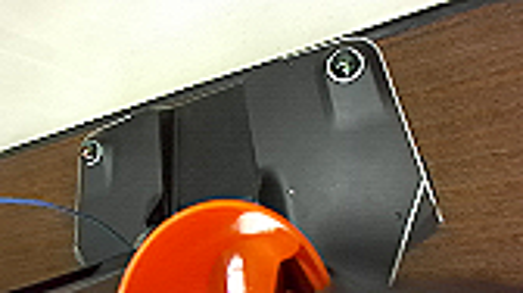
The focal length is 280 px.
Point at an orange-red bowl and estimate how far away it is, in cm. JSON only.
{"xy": [228, 254], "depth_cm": 14.4}
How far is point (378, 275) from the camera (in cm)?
35.8
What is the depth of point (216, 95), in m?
0.583
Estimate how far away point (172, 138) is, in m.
0.583
